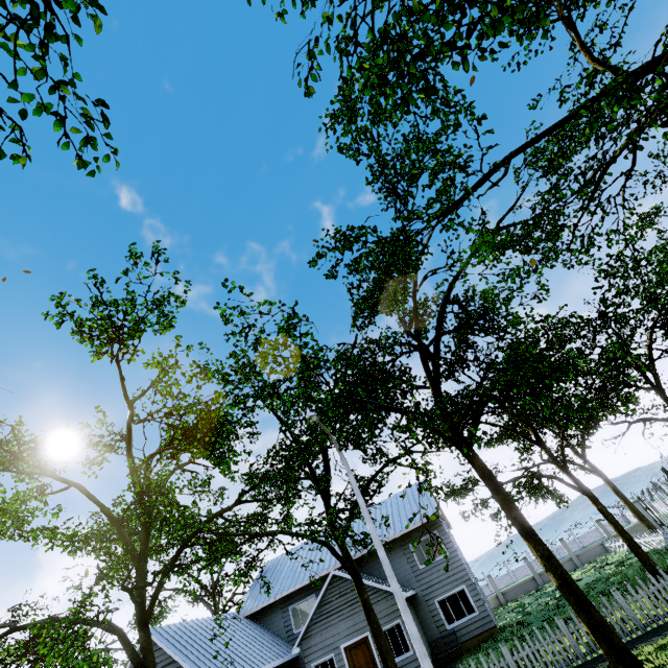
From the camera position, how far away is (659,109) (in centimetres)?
488

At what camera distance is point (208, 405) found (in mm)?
12508

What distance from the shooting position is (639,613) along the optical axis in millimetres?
10328

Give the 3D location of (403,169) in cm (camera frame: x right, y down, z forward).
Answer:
(130, -309, 627)

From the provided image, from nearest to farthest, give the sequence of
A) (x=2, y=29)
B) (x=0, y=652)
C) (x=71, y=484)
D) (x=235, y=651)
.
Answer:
(x=2, y=29)
(x=0, y=652)
(x=71, y=484)
(x=235, y=651)

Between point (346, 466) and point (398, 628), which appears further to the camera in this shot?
point (398, 628)

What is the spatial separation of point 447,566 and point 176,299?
1096cm

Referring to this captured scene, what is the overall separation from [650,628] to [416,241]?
13.6m

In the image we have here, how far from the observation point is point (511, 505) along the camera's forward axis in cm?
1045

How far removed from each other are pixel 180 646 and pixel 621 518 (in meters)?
58.0

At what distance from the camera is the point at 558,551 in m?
47.4

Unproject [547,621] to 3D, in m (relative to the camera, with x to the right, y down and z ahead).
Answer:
(9.93, 13.37, 15.53)

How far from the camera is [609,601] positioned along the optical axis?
14062 millimetres

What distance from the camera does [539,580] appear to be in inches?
1060

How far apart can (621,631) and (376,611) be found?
11.6 m

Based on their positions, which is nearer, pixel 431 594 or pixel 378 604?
pixel 378 604

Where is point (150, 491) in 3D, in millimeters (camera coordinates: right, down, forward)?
(-6890, 5908, 12562)

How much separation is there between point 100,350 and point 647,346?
69.3 feet

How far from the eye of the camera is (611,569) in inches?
787

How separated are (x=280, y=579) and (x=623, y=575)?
20.7 metres

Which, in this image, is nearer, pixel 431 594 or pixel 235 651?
pixel 235 651

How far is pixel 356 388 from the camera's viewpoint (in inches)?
562

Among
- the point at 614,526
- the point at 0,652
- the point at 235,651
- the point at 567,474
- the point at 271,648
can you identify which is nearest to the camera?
the point at 0,652
